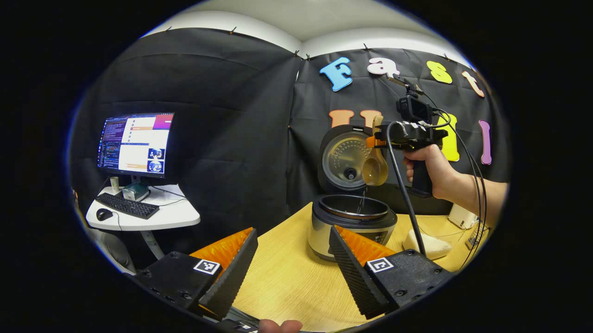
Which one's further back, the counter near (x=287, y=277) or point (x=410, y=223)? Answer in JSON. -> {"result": "point (x=410, y=223)"}
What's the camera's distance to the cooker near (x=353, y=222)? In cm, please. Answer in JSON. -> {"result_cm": 26.3}
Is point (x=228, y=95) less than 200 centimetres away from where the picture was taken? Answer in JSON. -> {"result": true}
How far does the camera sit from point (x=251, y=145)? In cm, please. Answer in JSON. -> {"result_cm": 82.9}
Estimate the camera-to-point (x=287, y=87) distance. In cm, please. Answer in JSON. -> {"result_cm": 94.1}
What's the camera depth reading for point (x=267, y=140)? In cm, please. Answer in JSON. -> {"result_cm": 88.5}
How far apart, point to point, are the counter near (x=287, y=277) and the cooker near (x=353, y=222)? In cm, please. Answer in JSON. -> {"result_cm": 19.8}
